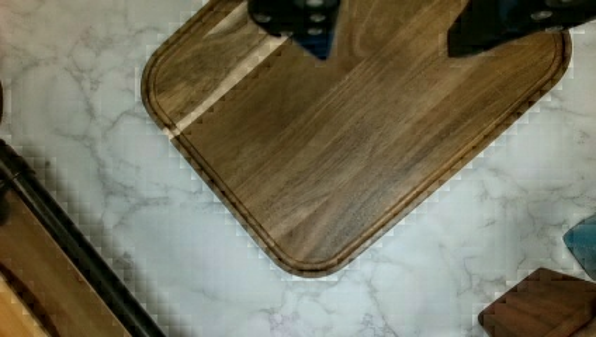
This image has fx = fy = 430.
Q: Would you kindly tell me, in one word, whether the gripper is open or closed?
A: Open
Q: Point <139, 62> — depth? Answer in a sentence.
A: Point <139, 62> sits about 50 cm away.
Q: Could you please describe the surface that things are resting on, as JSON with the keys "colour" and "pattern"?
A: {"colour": "white", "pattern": "grey marble veining"}
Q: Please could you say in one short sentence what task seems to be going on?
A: The gripper is held over a wooden board, perhaps about to pick something up or having just put it down.
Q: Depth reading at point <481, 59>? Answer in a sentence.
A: That's 46 cm.
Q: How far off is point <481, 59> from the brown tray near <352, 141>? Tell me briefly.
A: Approximately 16 cm.
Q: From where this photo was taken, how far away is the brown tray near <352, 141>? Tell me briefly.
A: 46 cm or so.
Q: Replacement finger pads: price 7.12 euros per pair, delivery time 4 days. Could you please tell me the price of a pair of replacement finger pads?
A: 7.12 euros per pair
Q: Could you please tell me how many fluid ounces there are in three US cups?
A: 24 US fluid ounces
